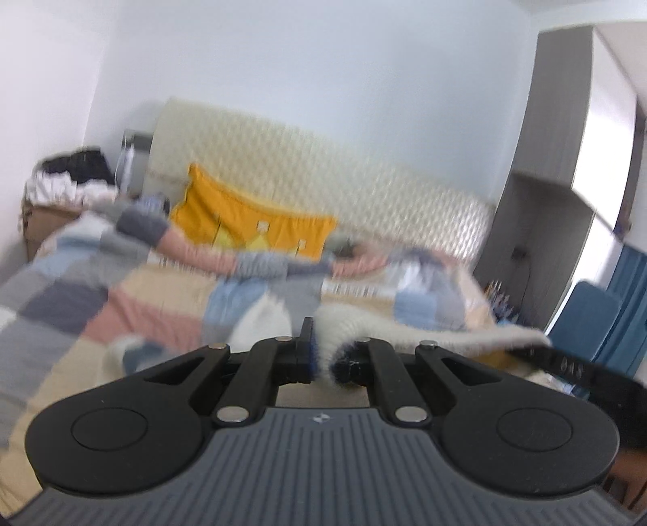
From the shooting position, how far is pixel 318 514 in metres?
0.035

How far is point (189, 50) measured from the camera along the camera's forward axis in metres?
1.090

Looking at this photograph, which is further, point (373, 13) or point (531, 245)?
point (531, 245)

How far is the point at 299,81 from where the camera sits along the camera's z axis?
1249 mm

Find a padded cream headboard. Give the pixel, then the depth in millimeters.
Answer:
[324, 170], 1304 millimeters

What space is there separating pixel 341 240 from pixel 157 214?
2.604ft

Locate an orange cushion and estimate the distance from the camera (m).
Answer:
(251, 227), 1.125 m

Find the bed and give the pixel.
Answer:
(61, 291)

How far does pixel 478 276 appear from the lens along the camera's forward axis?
1.694m

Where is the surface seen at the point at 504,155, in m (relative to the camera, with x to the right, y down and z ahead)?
(1.100, -0.613, 1.553)

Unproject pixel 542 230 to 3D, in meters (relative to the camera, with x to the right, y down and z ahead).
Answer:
(1.375, -0.162, 1.552)

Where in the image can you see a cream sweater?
[425, 334]

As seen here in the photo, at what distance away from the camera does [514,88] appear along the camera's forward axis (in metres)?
1.414

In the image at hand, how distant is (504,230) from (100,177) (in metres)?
2.205

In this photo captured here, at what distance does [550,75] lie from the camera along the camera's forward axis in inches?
47.00

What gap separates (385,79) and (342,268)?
98.1 centimetres

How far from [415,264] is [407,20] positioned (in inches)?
50.22

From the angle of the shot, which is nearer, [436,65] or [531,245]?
[436,65]

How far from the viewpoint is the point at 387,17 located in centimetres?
118.7

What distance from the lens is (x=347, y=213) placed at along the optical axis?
4.494 ft

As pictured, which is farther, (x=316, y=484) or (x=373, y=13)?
(x=373, y=13)
